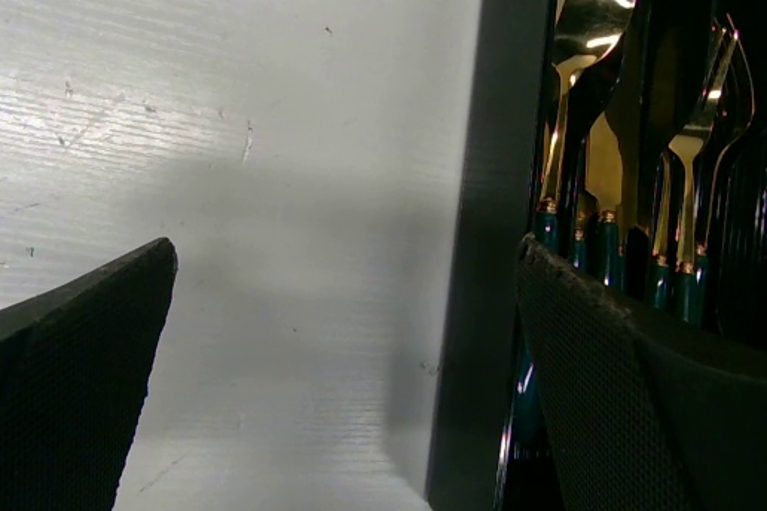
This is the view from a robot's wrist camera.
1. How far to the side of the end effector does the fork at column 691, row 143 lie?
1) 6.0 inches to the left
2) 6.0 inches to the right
2)
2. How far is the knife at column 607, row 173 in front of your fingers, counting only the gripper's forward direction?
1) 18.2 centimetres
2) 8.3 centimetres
2)
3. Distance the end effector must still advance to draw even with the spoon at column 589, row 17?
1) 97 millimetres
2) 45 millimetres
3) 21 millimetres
1)
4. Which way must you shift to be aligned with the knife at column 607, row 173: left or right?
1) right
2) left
1)
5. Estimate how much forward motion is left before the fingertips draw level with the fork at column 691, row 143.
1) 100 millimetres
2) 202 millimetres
1)
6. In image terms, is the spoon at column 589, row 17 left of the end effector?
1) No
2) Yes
1)
